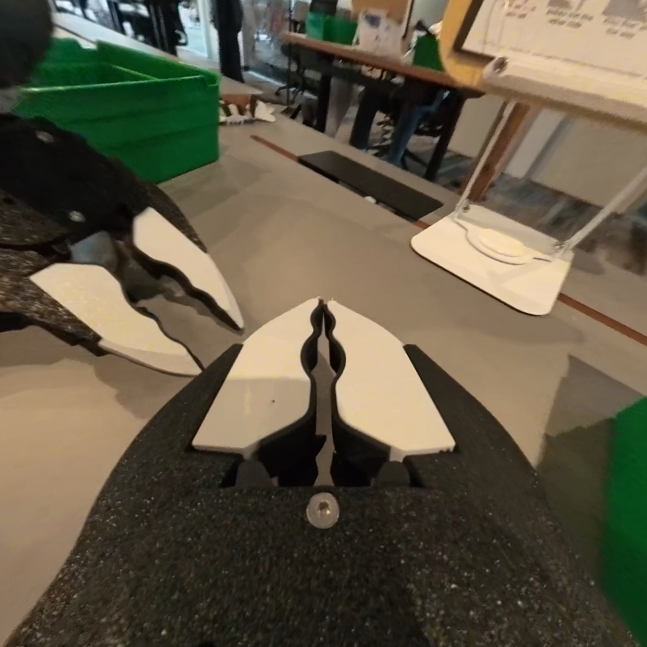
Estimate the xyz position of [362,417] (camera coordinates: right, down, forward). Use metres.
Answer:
(0.010, 0.024, 0.070)

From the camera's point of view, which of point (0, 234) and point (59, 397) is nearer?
point (0, 234)

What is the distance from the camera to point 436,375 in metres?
0.082

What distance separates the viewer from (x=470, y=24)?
0.856 feet

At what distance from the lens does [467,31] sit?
0.264m

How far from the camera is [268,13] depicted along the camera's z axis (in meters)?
4.084

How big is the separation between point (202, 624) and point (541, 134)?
3.869 m

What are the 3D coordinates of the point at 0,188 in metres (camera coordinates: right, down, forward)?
(-0.148, -0.062, 0.124)

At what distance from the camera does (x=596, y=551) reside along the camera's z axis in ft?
0.493

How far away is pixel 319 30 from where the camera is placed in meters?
1.644

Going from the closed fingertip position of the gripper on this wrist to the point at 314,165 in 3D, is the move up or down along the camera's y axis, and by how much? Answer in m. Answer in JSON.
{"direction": "up", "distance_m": 0.266}

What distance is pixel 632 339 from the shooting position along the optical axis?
0.282 m

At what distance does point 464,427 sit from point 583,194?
3.909 m

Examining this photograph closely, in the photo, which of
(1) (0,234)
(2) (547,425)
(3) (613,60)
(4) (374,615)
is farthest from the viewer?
(3) (613,60)

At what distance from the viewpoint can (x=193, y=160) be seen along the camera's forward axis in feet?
1.239

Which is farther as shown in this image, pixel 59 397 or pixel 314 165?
pixel 314 165

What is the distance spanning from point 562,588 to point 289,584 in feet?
0.139

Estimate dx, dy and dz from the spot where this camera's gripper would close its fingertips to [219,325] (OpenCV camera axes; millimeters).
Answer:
(-83, 11, 72)

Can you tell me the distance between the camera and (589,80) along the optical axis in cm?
22.9

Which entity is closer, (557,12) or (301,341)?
(301,341)

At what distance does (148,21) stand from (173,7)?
336 mm

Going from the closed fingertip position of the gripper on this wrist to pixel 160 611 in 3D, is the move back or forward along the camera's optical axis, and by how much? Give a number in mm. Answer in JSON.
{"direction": "back", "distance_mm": 105}

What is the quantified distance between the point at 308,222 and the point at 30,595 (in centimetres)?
34.6

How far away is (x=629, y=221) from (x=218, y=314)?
3882mm

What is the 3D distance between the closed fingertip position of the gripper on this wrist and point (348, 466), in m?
0.097

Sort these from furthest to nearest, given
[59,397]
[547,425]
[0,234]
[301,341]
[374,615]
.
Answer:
1. [547,425]
2. [59,397]
3. [0,234]
4. [301,341]
5. [374,615]

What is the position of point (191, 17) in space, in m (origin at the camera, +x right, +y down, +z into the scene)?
(-2.292, -5.325, 4.716)
